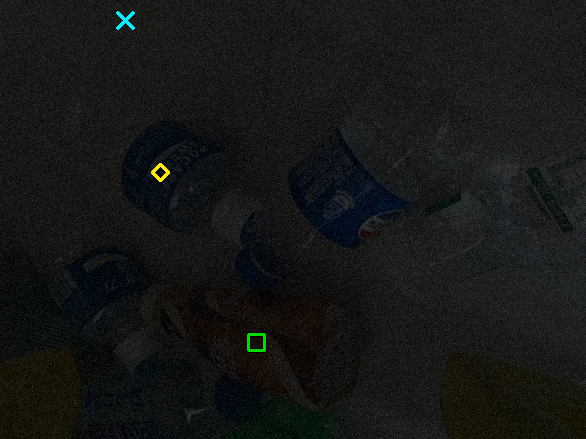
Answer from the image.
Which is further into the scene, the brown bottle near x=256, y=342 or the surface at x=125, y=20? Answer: The surface at x=125, y=20.
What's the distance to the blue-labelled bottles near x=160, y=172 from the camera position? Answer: 28.1 cm.
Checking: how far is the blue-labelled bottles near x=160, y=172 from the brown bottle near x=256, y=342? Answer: 11.4 cm
